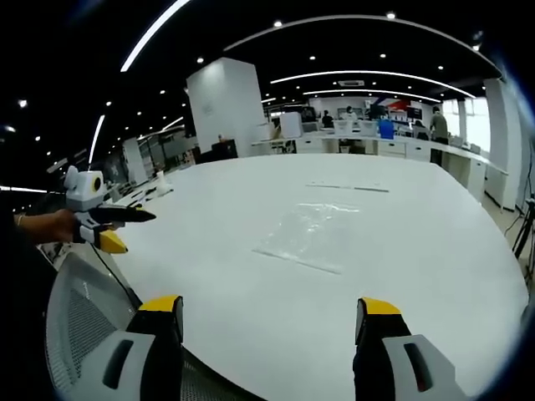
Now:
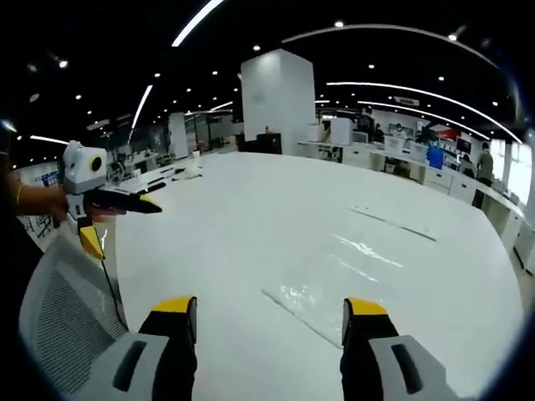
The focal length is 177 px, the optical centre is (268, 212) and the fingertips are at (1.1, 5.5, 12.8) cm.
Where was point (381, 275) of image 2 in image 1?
[347, 227]
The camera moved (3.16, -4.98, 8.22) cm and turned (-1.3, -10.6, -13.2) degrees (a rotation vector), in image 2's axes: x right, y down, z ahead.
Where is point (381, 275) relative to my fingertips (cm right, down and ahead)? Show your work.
Same point in image 1: (347, 227)
Lens distortion: too large to triangulate
Depth ≈ 25.1 cm
Right of the camera ≈ 20.0 cm
Down from the camera ≈ 11.1 cm
Offset = (right, down, depth) − fingertips = (20.0, 11.1, 25.1) − (1.1, 5.5, 12.8) = (18.9, 5.6, 12.3) cm
Is that point where the fingertips would close? no
